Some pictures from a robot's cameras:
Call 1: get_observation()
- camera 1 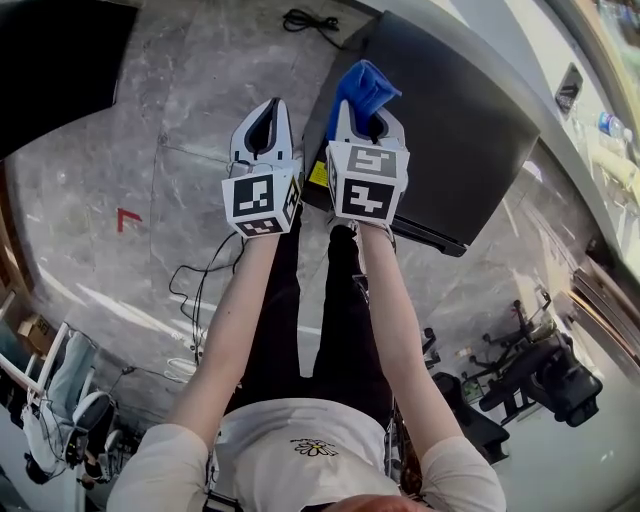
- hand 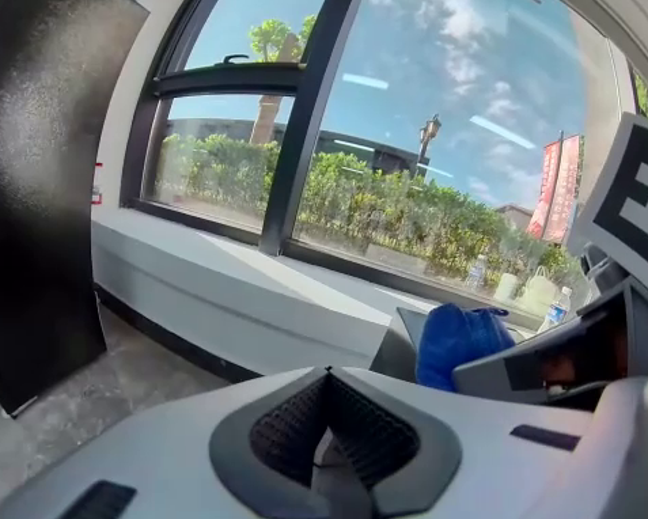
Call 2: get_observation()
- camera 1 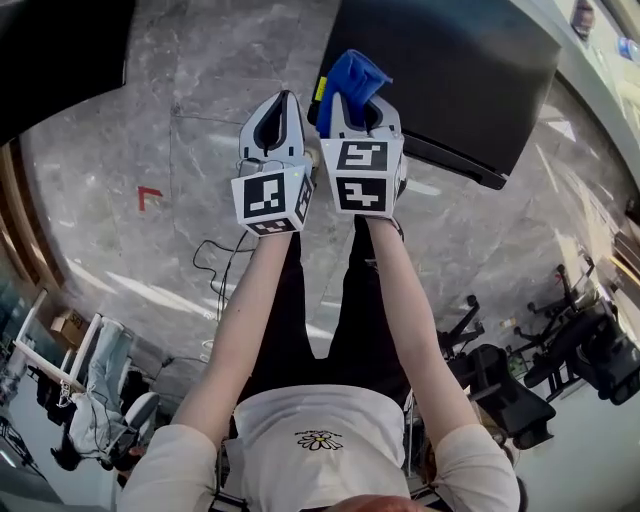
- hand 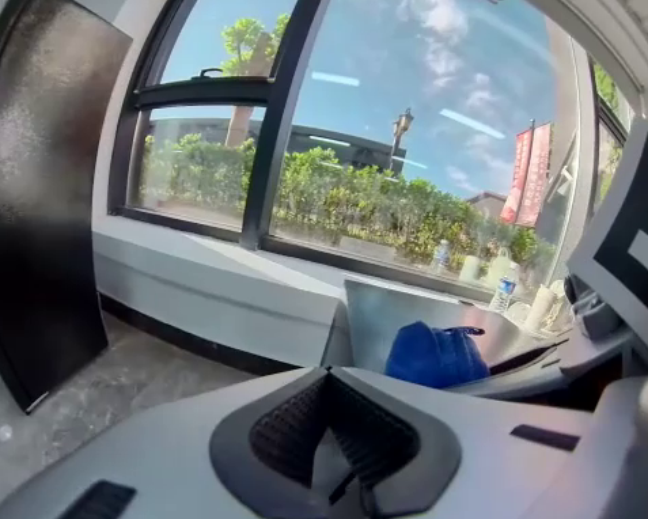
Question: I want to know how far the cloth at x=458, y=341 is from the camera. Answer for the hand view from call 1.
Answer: 13.4 cm.

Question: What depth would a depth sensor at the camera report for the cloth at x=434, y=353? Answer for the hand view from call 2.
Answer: 12.7 cm.

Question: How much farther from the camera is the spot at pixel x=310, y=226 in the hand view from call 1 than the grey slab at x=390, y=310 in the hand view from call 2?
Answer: 49.1 cm.

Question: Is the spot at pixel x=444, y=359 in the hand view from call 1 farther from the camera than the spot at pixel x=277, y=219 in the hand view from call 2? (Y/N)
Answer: N.

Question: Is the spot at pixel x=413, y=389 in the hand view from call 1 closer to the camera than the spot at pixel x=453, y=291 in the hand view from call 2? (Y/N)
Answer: Y.

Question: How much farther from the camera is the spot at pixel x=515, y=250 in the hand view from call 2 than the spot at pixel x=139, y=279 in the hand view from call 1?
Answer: 33.0 cm.

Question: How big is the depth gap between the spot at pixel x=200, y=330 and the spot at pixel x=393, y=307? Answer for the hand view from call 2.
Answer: 30.9 cm.

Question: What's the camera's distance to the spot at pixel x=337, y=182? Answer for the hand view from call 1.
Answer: 77.0 cm.

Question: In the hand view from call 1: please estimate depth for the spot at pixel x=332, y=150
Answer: 74.5 cm.

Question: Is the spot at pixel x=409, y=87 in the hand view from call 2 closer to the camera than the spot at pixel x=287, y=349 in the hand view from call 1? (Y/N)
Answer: N.

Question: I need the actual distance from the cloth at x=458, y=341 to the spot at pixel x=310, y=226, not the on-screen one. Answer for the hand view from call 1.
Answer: 73.0 cm.

